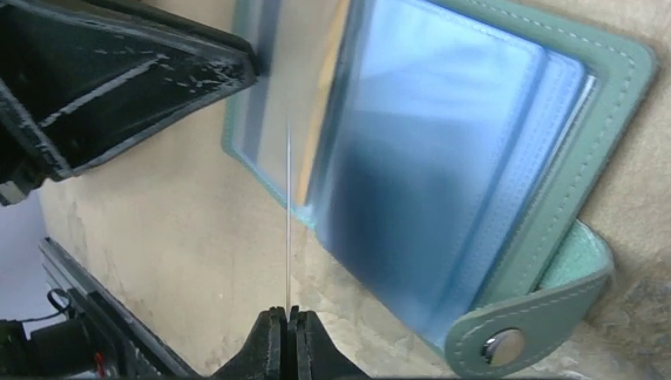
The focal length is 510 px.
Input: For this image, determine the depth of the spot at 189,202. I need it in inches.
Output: 12.1 in.
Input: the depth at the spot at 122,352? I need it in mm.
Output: 479 mm.
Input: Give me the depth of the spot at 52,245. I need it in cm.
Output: 75.3 cm.
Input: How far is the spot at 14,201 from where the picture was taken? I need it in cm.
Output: 17.3 cm.
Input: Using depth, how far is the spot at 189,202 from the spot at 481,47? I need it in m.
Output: 0.222 m.
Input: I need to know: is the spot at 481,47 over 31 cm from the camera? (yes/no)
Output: No.
